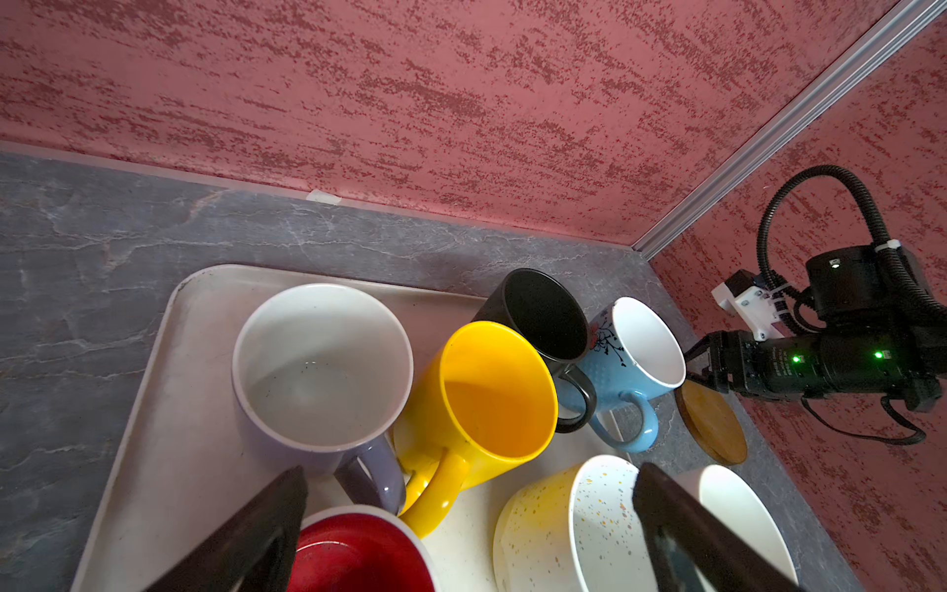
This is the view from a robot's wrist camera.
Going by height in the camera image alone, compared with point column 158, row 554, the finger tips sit higher.
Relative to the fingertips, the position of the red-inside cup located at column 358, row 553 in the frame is lower.
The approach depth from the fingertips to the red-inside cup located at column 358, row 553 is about 5cm.
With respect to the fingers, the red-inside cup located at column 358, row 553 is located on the left.
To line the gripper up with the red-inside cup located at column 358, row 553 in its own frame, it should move 6cm left and 12cm down.
